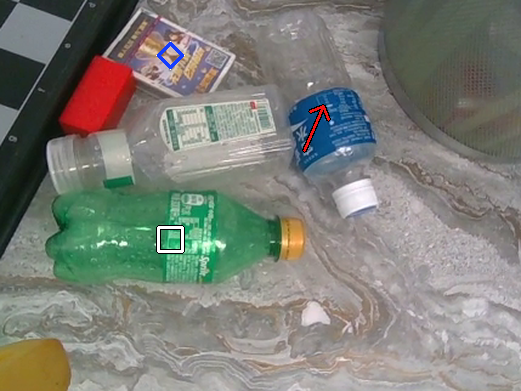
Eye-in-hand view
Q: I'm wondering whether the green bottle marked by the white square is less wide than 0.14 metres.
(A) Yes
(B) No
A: A
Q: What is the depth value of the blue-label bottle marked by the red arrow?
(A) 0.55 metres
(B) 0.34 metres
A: B
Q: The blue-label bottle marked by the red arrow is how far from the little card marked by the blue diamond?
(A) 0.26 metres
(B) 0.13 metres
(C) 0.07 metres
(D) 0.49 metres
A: B
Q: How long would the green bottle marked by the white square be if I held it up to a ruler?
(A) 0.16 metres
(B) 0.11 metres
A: A
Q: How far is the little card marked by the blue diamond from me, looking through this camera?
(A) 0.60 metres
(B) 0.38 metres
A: B
